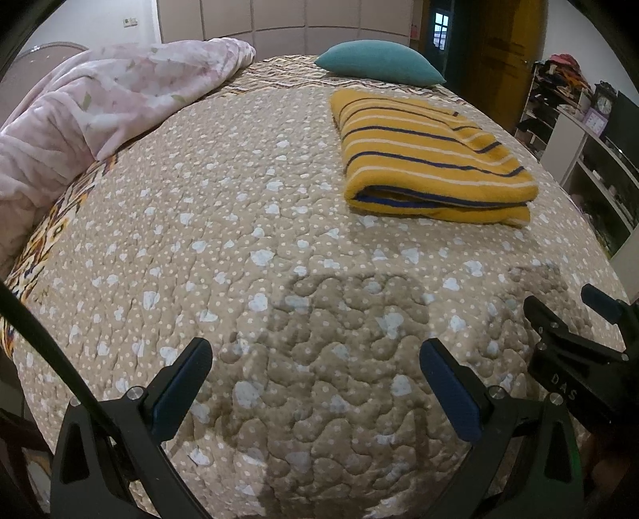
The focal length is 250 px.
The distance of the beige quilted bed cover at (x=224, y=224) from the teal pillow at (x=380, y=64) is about 75 cm.
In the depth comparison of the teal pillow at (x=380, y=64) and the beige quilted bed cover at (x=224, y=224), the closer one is the beige quilted bed cover.
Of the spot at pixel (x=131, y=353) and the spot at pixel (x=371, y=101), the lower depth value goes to the spot at pixel (x=131, y=353).
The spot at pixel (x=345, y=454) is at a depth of 10 cm.
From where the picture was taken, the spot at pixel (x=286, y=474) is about 10 cm away.
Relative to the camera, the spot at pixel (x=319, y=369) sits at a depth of 13 cm.
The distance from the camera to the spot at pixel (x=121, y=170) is 28 cm.
